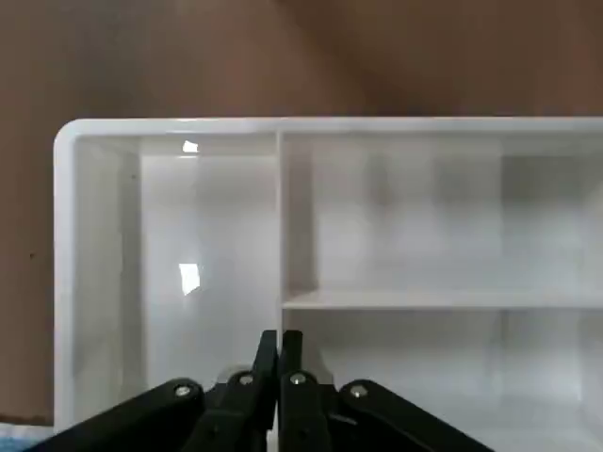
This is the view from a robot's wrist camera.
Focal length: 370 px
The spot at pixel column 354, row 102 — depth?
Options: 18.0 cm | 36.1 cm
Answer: 36.1 cm
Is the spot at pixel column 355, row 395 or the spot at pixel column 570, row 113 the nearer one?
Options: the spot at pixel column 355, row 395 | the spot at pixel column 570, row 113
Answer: the spot at pixel column 355, row 395
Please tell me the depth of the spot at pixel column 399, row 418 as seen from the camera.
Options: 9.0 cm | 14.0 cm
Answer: 9.0 cm
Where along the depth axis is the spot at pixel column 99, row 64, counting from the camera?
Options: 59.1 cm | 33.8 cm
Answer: 33.8 cm
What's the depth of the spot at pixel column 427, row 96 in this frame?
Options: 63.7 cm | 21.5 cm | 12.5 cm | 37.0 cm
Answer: 37.0 cm
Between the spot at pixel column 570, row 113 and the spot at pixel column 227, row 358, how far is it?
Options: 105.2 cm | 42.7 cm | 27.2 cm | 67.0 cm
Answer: 42.7 cm
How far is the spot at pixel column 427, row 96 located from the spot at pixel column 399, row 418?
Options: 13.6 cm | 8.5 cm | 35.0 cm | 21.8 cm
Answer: 35.0 cm
